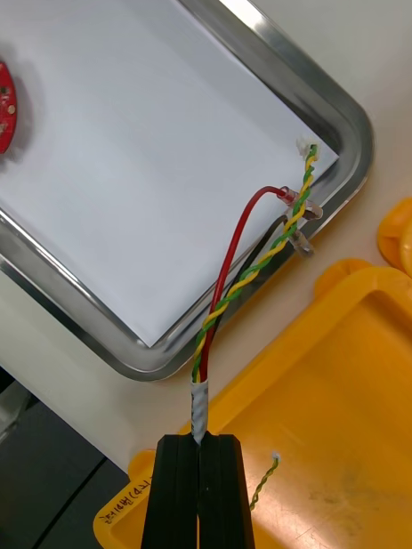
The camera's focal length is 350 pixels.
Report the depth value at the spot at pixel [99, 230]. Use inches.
11.3

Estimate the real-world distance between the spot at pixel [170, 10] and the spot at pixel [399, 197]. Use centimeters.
20.9

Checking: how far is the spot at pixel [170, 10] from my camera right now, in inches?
9.6

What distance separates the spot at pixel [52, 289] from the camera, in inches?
11.1

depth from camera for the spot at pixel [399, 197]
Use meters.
0.252

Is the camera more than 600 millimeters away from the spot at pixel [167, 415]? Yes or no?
No

